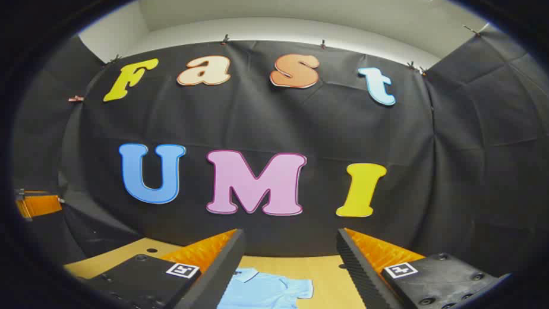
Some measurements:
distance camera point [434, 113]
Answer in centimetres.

66.3 cm

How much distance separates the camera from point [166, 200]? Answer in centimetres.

64.2 cm

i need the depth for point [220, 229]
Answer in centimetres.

66.0 cm

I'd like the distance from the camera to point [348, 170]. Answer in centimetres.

66.6 cm

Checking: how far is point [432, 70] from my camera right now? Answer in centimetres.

63.9 cm

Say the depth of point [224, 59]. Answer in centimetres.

67.3 cm

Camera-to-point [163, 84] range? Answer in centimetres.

65.3 cm

